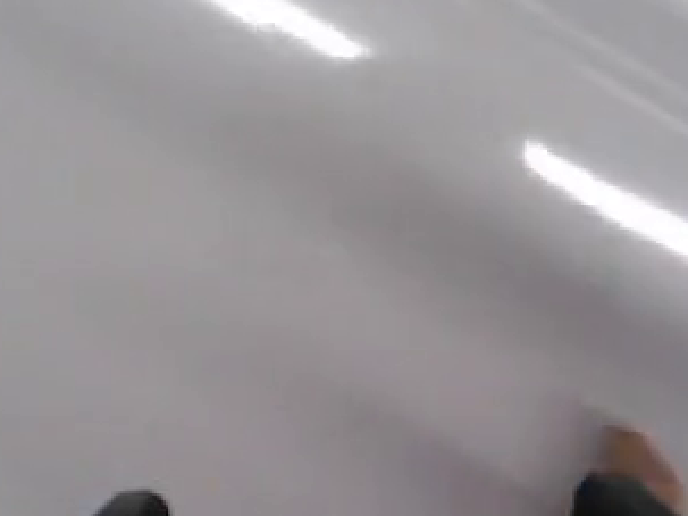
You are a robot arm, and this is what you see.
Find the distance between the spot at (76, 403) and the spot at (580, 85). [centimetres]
10.2 centimeters

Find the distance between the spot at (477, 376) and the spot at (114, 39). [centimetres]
8.3 centimeters

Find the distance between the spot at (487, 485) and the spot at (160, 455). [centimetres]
5.8 centimeters

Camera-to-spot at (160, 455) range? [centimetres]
19.9 centimeters

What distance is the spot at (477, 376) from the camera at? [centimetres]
19.1 centimeters

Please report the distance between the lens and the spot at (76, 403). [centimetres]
19.8 centimeters

